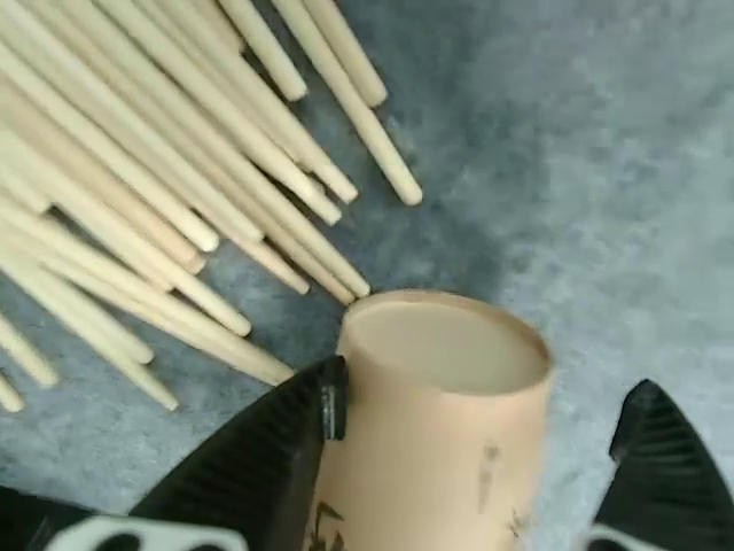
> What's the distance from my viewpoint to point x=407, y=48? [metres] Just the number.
0.120
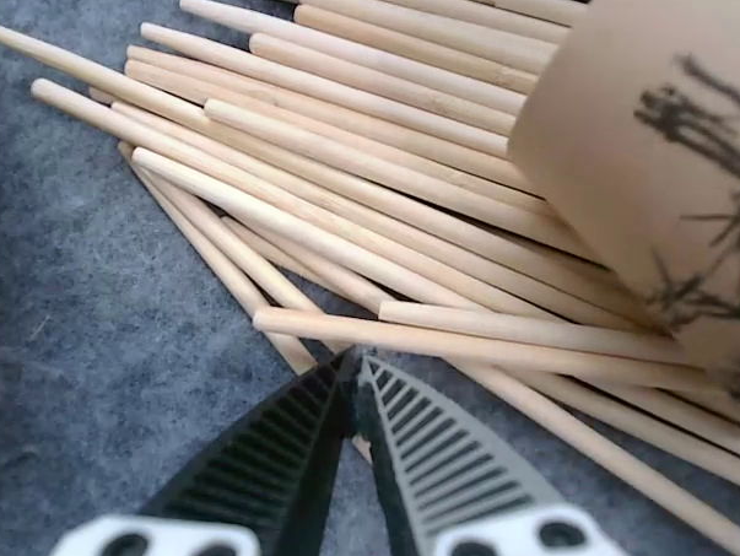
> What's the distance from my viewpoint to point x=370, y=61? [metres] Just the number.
0.133
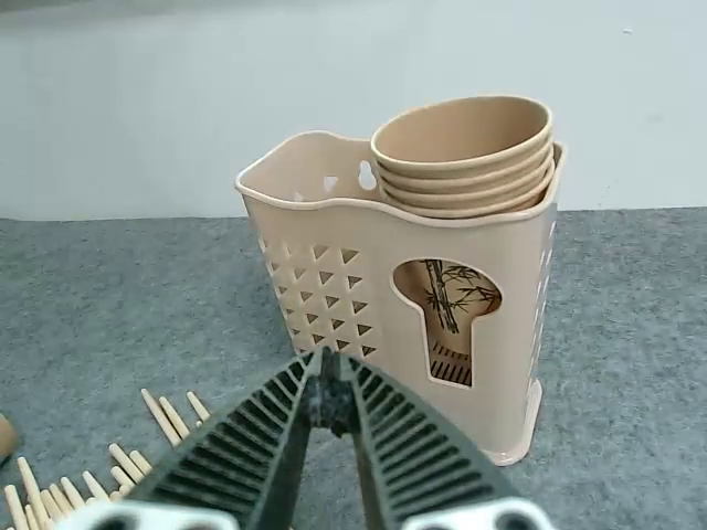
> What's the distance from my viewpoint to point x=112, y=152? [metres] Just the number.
0.541
